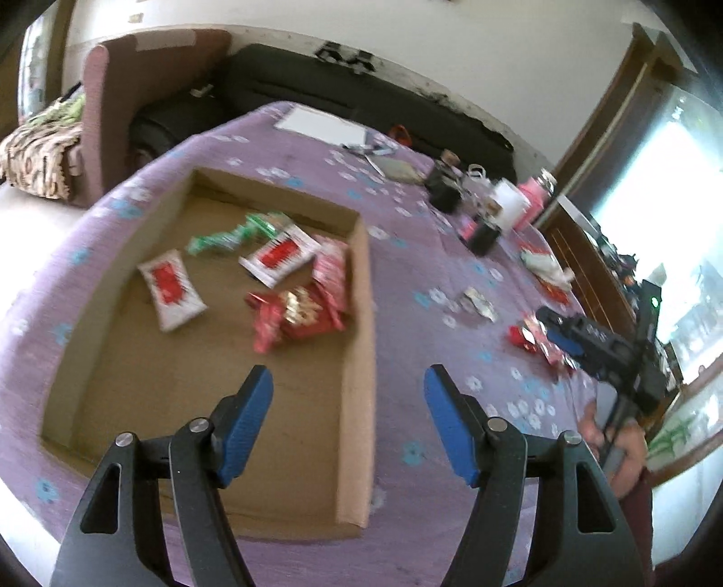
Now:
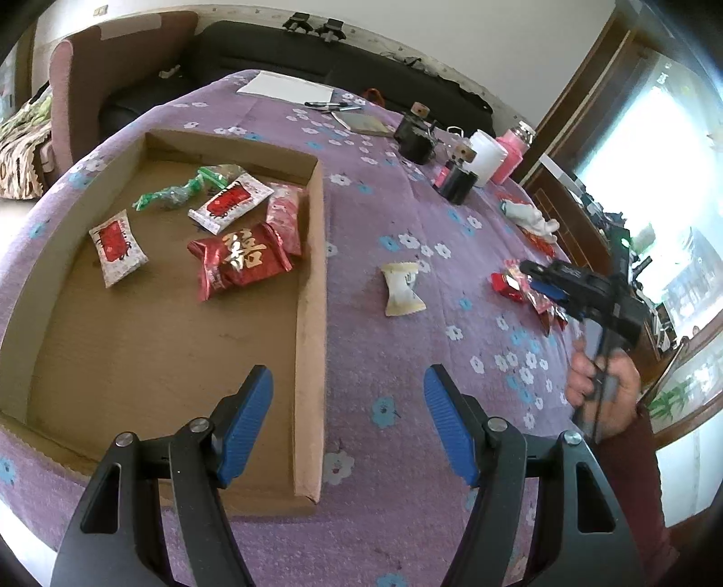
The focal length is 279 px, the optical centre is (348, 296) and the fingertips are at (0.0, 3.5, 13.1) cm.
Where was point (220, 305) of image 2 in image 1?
[276, 357]
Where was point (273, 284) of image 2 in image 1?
[322, 340]
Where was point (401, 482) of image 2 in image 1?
[424, 512]
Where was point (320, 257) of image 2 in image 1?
[366, 315]
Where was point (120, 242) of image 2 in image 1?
[175, 285]
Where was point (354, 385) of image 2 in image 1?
[389, 430]
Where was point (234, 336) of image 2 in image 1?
[289, 386]
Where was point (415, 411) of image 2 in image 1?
[438, 452]
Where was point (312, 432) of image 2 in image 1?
[357, 470]
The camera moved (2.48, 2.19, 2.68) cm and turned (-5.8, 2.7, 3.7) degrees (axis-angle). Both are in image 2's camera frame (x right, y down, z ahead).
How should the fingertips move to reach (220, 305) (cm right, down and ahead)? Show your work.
Same point in image 1: (276, 357)
Lens distortion: too large to triangulate
Depth by eye ≈ 17.5 cm
Right of the camera ≈ -8.6 cm
Down from the camera ≈ 0.6 cm
Offset = (right, down, depth) − fingertips = (-8.6, 0.6, 17.5) − (0.0, 3.5, 13.1) = (-8.6, -2.9, 4.4) cm
Is that point where the fingertips would close? no
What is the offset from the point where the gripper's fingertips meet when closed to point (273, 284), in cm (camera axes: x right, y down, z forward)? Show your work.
Same point in image 1: (322, 340)
Lens distortion: small
With the camera's turn undone = (322, 340) rotated by (5.8, -2.7, -3.7) degrees = (311, 314)
Shift in x = 311 − 273 = 38 px
Pixels from centre = 311 − 348 = -37 px
Depth = (focal length × move right − pixels from centre × move ahead) ÷ shift = (279 × 2.48 − (-37) × 2.68) ÷ 38 = (691.92 − (-99.16)) ÷ 38 = 791.08 ÷ 38 = 20.8 cm
Right of the camera = (x − centre x) × depth ÷ focal length = (273 − 348) × 20.8 ÷ 279 = -5.6 cm
Down from the camera = (y − centre y) × depth ÷ focal length = (284 − 296) × 20.8 ÷ 279 = -0.9 cm
Offset = (right, down, depth) − fingertips = (-5.6, -0.9, 20.8) − (0.0, 3.5, 13.1) = (-5.6, -4.4, 7.7) cm
Is that point where the fingertips would close? no
